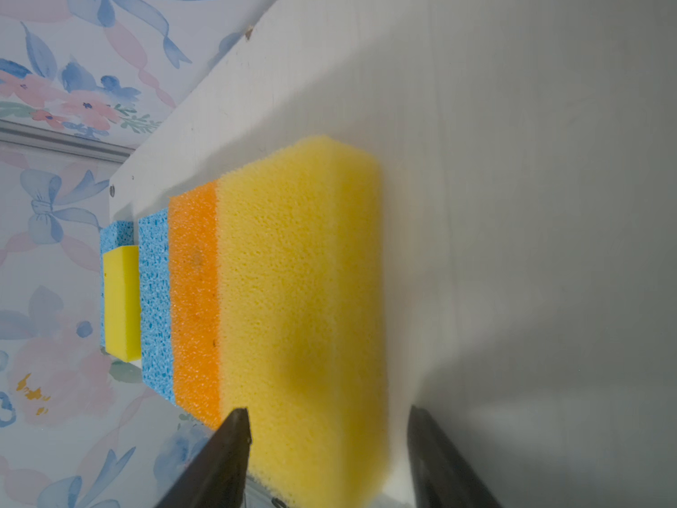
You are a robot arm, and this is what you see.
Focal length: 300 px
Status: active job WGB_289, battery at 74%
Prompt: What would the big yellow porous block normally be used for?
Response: Washing and wiping things

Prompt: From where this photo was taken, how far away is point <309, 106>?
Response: Approx. 5.2 in.

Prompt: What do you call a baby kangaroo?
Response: A joey

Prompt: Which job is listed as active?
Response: WGB_289

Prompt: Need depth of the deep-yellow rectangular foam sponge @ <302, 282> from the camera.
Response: Approx. 3.9 in.

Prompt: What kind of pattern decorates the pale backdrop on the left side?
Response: It has pink and blue flowers with blue ribbon bows.

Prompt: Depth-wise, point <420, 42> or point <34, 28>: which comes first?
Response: Point <420, 42>.

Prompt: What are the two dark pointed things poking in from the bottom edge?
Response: Gripper fingers

